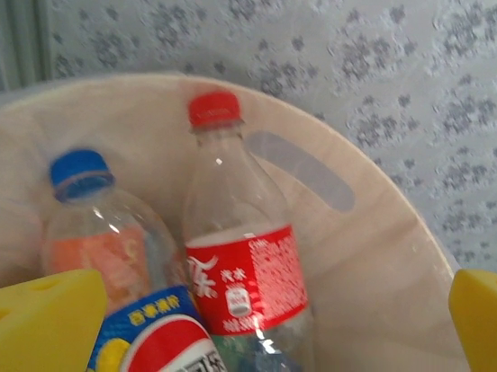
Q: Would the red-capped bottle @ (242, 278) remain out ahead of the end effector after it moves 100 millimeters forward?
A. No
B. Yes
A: A
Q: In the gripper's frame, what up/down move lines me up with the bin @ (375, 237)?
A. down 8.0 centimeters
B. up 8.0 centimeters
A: A
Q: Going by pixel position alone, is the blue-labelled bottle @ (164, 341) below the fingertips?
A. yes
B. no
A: A
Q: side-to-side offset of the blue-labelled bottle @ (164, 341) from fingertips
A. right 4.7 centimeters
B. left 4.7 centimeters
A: B
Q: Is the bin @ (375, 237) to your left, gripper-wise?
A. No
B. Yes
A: A
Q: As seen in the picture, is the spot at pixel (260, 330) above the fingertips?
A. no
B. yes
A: A
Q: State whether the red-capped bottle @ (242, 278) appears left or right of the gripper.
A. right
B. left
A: B
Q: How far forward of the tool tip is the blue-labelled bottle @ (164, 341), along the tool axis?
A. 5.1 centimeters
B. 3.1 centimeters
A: B
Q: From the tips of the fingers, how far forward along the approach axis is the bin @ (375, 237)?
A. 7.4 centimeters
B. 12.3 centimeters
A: B
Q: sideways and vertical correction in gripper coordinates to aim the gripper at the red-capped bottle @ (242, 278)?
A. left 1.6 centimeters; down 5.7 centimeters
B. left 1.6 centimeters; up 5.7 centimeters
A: A
